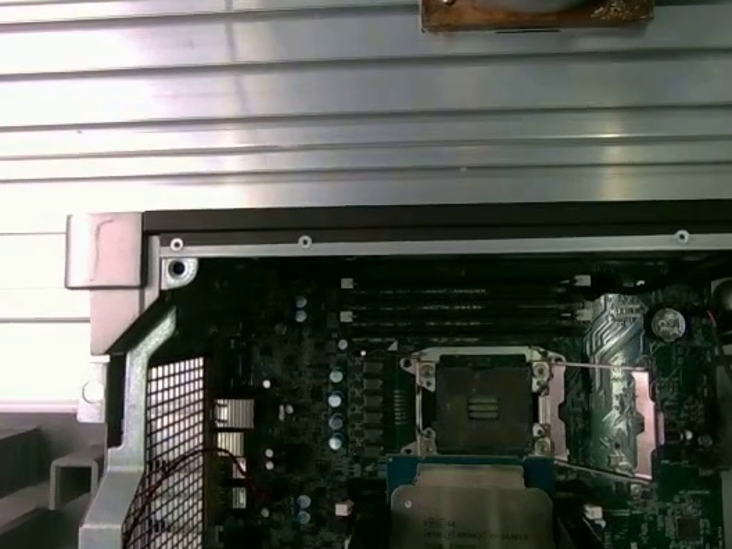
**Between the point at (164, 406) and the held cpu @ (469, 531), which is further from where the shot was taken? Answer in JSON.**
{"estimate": "point at (164, 406)"}

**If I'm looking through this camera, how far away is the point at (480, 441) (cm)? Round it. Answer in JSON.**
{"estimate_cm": 33}

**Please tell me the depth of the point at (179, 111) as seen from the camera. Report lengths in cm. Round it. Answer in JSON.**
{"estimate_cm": 39}

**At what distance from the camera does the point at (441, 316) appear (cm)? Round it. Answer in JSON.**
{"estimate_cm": 34}

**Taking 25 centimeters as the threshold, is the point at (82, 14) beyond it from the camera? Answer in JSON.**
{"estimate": true}

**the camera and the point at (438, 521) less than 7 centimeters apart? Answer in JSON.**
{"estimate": false}

